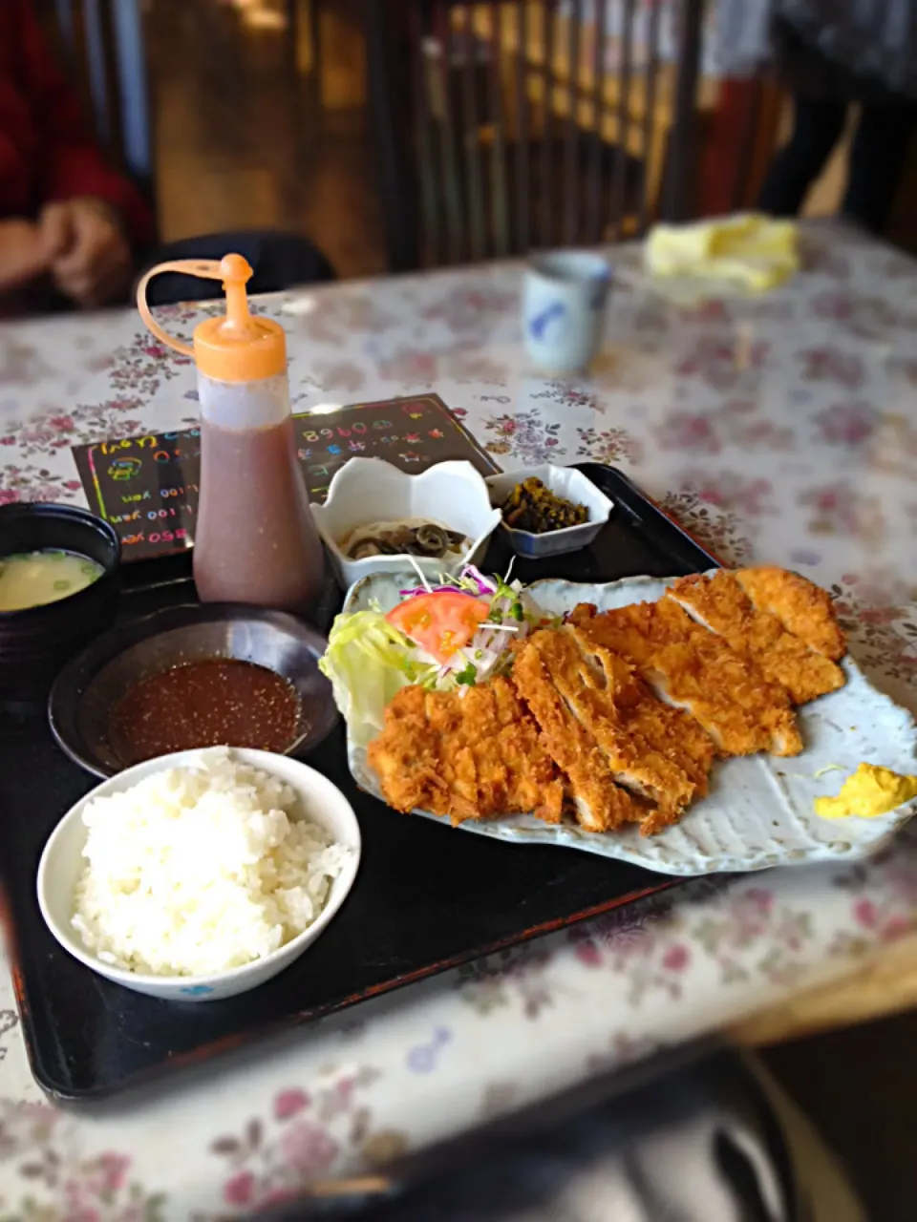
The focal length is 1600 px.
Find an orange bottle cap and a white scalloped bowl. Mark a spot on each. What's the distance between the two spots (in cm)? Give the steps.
Orange bottle cap: at (226, 331), depth ≈ 71.1 cm
White scalloped bowl: at (404, 500), depth ≈ 85.2 cm
Difference in the image plane ≈ 9.9 cm
Depth difference = 85.2 - 71.1 = 14.1 cm
Total distance = sqrt(difference in the image plane^2 + depth difference^2) = sqrt(9.9^2 + 14.1^2) = 17.2 cm
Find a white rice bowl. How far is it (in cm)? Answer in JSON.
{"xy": [197, 868], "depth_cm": 62.8}
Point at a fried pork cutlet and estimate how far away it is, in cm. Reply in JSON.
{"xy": [697, 675], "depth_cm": 73.2}
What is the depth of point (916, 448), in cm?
99.9
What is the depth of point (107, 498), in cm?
87.7
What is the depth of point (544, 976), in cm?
63.6
